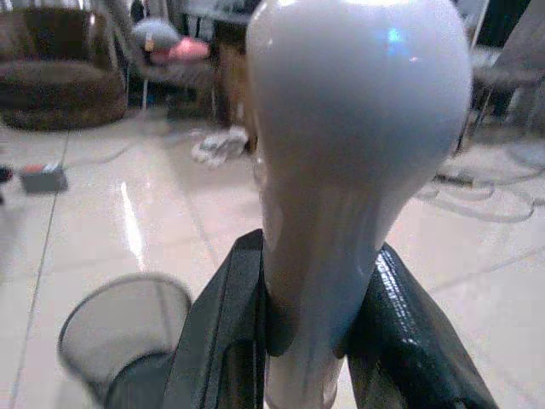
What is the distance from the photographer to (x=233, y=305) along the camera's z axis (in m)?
0.061

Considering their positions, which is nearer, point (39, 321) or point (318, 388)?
point (318, 388)

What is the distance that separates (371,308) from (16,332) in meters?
1.120

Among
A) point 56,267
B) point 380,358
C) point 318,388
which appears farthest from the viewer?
point 56,267

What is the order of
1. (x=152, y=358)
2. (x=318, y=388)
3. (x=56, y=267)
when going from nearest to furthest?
1. (x=318, y=388)
2. (x=152, y=358)
3. (x=56, y=267)

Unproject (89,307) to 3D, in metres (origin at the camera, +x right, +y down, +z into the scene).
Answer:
(-0.360, 0.197, 0.677)

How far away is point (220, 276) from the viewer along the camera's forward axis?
68 millimetres

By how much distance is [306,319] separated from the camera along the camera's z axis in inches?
2.51

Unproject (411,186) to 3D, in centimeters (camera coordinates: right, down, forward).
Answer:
(2.4, -0.4, 6.0)

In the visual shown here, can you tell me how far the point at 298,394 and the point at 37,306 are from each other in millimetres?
1123

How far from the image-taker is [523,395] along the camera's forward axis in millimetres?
806

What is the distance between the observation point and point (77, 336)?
646 millimetres

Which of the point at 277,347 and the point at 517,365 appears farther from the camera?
the point at 517,365

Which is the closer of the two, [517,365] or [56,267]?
[517,365]

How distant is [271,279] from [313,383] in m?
0.035

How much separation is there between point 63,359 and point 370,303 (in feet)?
2.145

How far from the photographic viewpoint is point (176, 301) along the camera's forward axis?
0.730 meters

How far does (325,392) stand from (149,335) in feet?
2.770

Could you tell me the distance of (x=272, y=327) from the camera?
71 mm

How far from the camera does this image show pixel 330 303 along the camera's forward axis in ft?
0.198

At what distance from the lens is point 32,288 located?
3.329 ft

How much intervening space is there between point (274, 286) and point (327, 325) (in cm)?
1.2

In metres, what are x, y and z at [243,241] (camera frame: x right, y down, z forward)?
(-0.007, 0.008, 0.077)
